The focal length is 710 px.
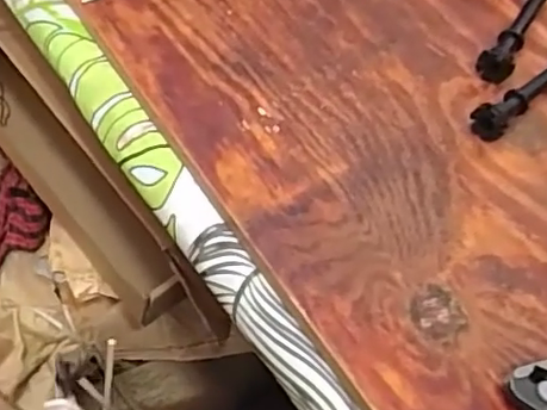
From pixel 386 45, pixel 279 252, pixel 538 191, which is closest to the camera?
pixel 279 252

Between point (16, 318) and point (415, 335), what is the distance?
565 millimetres

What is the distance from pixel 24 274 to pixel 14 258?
2.9cm

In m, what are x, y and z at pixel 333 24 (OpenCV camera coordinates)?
(0.038, -0.117, 0.467)

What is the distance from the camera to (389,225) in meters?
0.39

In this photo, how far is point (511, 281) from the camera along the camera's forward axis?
376 millimetres

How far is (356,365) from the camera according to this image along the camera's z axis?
0.34 metres

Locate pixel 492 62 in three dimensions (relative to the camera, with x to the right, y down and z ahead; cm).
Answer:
(13.1, -8.5, 43.8)

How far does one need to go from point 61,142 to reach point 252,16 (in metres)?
0.28

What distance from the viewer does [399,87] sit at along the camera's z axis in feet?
1.45

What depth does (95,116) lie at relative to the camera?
44.5 centimetres

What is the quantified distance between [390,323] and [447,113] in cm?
14.6

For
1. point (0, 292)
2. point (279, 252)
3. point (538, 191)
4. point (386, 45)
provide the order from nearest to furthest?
point (279, 252) → point (538, 191) → point (386, 45) → point (0, 292)

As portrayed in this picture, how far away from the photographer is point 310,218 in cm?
38.3

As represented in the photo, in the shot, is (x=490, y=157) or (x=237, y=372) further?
(x=237, y=372)

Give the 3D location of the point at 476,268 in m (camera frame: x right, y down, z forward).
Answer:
(0.106, 0.034, 0.377)

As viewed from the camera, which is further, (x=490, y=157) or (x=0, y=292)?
(x=0, y=292)

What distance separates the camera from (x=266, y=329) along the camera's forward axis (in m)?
0.37

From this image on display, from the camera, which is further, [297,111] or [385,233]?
[297,111]

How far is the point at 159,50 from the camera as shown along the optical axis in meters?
0.44

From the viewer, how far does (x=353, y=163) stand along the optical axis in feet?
1.33

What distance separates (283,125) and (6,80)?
406 mm

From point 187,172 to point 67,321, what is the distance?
426 mm
